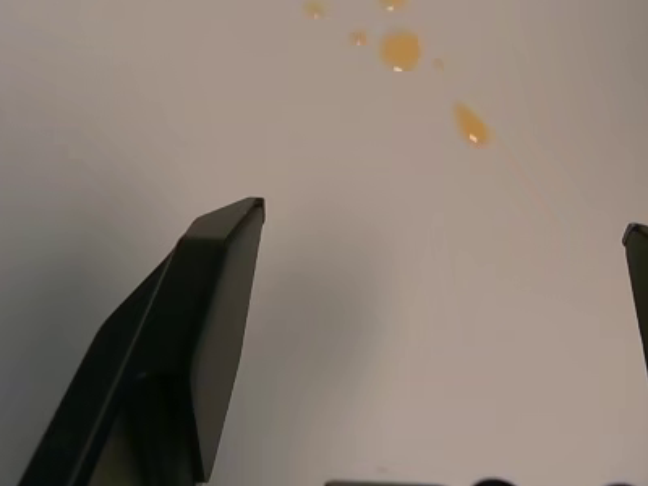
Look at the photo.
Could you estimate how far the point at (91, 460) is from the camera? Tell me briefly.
Maybe 0.070 m.

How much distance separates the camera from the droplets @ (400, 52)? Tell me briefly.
Depth: 0.243 m.

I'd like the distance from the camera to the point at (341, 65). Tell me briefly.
0.238 m from the camera.

